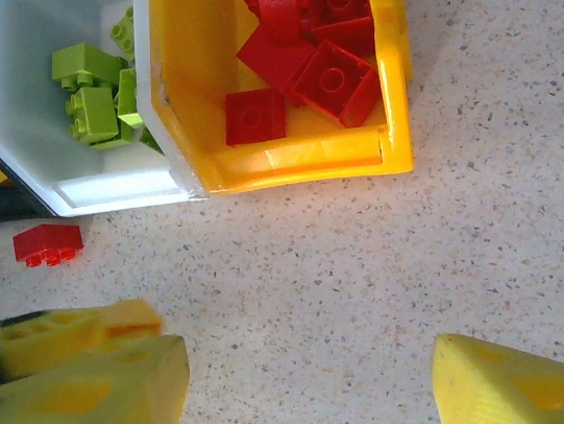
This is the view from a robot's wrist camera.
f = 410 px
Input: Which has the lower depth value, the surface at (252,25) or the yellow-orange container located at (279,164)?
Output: The yellow-orange container located at (279,164)
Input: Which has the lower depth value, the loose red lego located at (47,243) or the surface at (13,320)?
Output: The surface at (13,320)
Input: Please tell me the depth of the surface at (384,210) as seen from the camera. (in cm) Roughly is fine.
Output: ~24 cm
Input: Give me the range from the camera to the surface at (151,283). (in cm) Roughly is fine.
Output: ~30 cm
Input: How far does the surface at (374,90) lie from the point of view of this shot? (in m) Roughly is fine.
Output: ~0.21 m
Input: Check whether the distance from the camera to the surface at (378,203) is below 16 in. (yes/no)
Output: Yes
